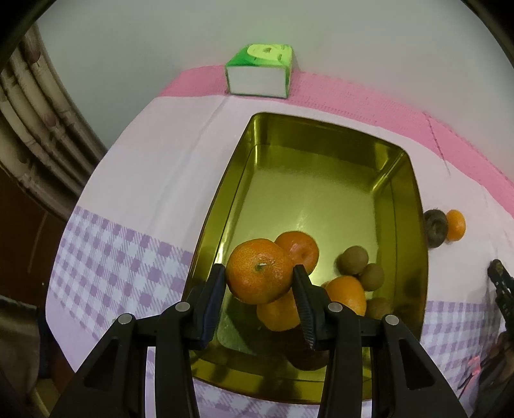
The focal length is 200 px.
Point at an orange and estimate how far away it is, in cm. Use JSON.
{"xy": [259, 269], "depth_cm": 10.0}
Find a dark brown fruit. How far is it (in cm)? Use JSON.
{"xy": [372, 276], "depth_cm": 13.7}
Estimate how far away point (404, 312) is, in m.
0.118
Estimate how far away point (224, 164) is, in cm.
21.2
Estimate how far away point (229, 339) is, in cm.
13.7
